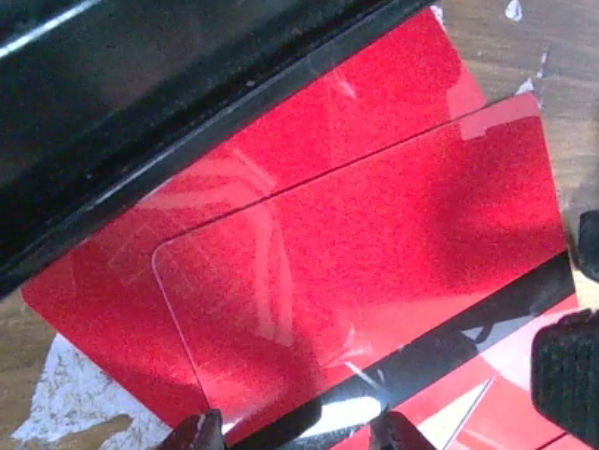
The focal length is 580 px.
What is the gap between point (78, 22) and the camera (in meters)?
0.044

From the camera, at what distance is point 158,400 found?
9.2cm

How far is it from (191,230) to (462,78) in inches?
2.42

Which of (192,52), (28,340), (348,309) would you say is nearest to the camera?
(192,52)

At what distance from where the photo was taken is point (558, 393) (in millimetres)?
87

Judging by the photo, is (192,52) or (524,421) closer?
(192,52)

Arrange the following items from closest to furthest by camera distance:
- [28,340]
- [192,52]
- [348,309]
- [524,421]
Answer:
1. [192,52]
2. [28,340]
3. [348,309]
4. [524,421]

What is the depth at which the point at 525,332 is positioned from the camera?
12.8cm

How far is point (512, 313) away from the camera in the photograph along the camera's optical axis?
0.411 ft

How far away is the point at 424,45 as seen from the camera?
0.360 feet

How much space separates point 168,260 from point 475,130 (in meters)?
0.066

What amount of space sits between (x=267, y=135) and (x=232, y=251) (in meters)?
0.020

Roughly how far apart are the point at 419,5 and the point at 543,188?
0.071m

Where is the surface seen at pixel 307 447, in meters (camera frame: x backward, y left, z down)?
(-0.105, -0.001, 0.041)

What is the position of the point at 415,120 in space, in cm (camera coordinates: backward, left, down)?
(-11.0, -2.2, -2.0)

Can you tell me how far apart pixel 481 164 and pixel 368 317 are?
39mm

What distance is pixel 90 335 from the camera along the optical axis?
0.087 metres

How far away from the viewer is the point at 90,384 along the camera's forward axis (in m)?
0.087

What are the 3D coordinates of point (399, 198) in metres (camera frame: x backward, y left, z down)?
(-0.110, -0.019, -0.005)

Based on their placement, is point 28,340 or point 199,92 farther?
point 28,340

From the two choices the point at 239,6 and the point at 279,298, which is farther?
the point at 279,298

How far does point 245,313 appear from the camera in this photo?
0.321ft

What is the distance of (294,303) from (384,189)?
2.7cm
